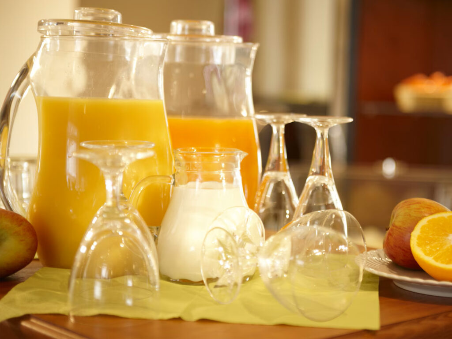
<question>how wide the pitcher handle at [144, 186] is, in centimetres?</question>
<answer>3.6 centimetres</answer>
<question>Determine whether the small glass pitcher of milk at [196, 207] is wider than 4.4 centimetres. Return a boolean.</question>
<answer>true</answer>
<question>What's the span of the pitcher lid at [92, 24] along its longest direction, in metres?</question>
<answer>0.108 metres</answer>
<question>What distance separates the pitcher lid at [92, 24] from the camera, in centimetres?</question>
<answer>88.6 centimetres</answer>
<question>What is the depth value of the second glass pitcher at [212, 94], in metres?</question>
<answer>1.017 metres</answer>
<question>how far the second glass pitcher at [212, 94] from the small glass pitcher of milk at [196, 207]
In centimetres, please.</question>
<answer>19.7 centimetres</answer>
